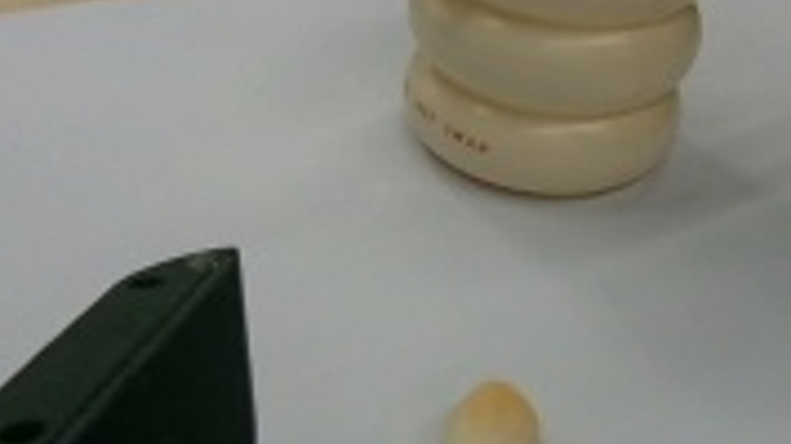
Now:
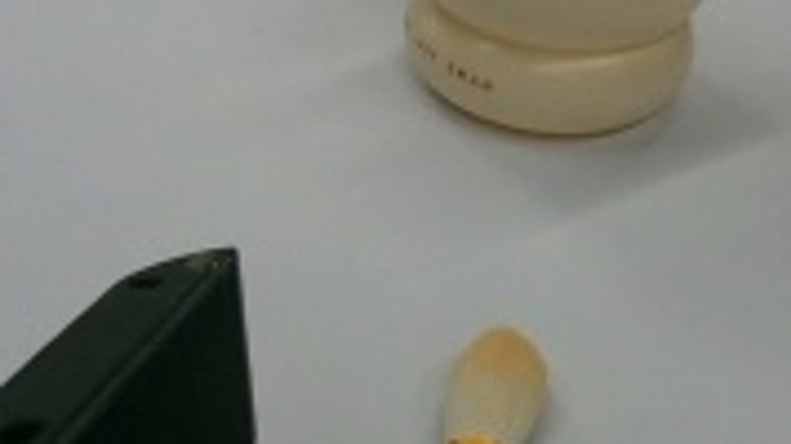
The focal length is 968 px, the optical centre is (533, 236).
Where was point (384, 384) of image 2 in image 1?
[381, 433]
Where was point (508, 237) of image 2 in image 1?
[502, 293]
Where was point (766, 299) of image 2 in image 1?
[749, 355]
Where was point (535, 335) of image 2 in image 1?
[527, 387]
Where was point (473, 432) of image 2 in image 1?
out of view
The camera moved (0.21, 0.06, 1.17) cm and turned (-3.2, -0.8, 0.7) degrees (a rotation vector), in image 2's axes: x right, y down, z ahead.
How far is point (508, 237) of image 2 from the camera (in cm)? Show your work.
Same point in image 1: (502, 293)
Lens distortion: small
Corrected for the turn = (502, 293) rotated by (3.2, 0.8, -0.7) degrees = (516, 239)
Shift in x = 516 - 508 = 8 px, too small to triangulate
Depth by eye ≈ 29.0 cm
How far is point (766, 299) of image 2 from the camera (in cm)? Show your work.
Same point in image 1: (749, 355)
Lens distortion: small
Corrected for the turn = (749, 355) rotated by (3.2, 0.8, -0.7) degrees = (763, 298)
Shift in x = 763 - 766 = -3 px, too small to triangulate
Depth by eye ≈ 28.2 cm
